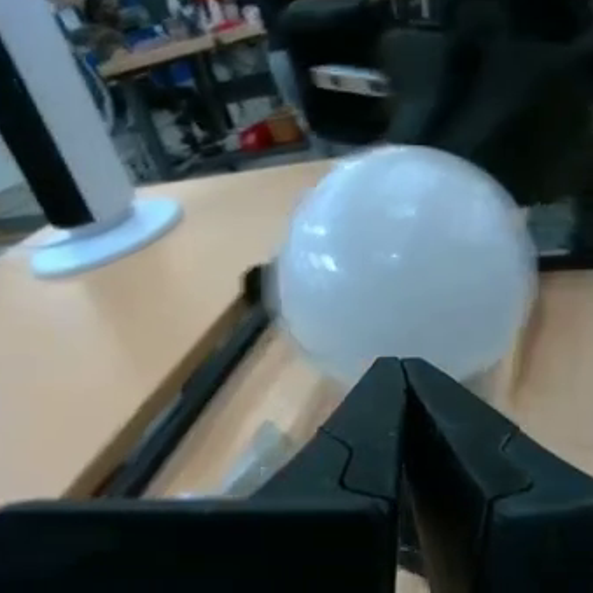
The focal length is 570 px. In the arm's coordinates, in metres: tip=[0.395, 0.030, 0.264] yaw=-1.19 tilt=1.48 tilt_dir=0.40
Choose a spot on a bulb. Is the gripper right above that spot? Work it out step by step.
Bulb: pixel (408, 270)
Going straight down, the gripper lands: below the image
Offset right in the image ≈ 0.006 m
Offset up in the image ≈ 0.017 m
Image right, in the arm's axes = (cos(yaw), sin(yaw)) = (cos(-1.19), sin(-1.19)) = (0.372, -0.928)
Image up, in the arm's axes = (-sin(yaw), cos(yaw)) = (0.928, 0.372)
Move = offset right × image right + offset up × image up = 0.006 × (0.372, -0.928) + 0.017 × (0.928, 0.372) = (0.018, 0.001) m
Target = tip + move = (0.395, 0.030) + (0.018, 0.001) = (0.413, 0.031) m
Length of the move = √(0.018² + 0.001²) = 0.018 m
Lined up (within 0.02 m)? 0.018 < 0.02, so yes
